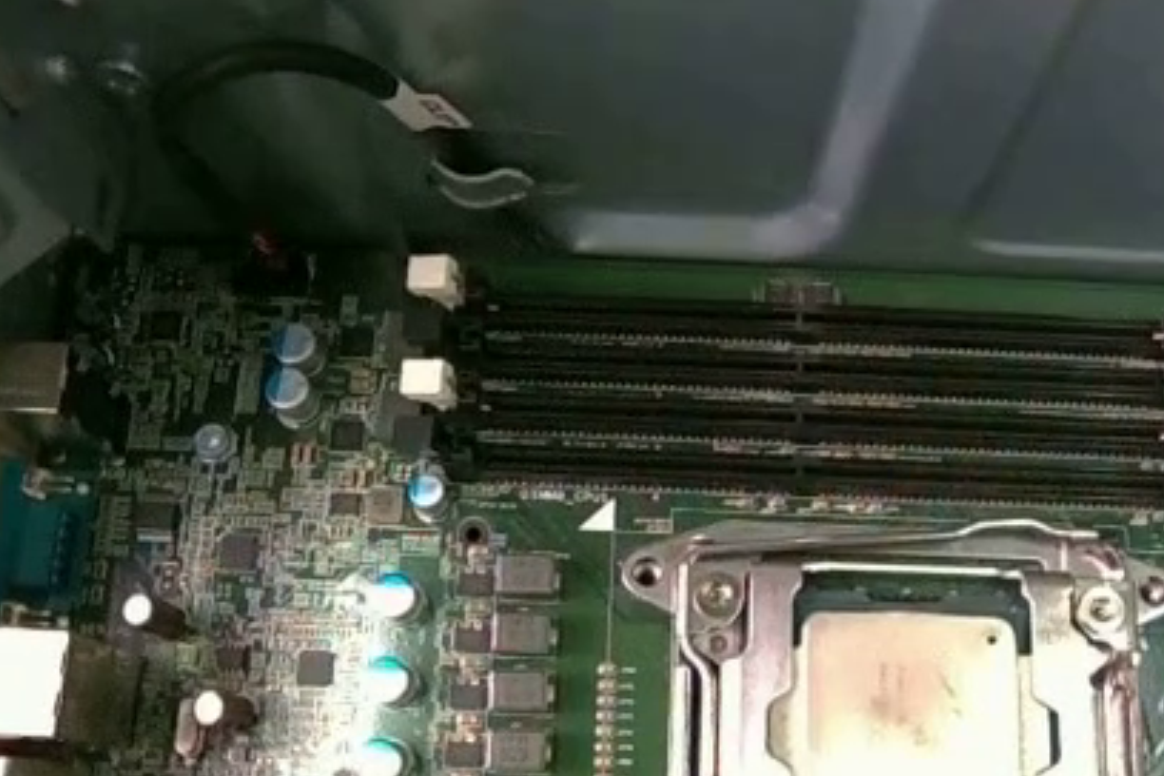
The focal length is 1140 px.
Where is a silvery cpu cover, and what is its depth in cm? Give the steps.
Pixel: (728, 703)
Opposite edges: (671, 747), (1142, 738)
Size in pixels = sqrt((1142 - 671)**2 + (747 - 738)**2) = 471 px
Physical size ~ 8.3 cm
Depth = focal length * physical size / size in pixels = 1140 * 8.3 / 471 = 20.1 cm
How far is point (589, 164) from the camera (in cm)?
20.1
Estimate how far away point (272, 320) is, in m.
0.217
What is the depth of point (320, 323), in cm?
21.8
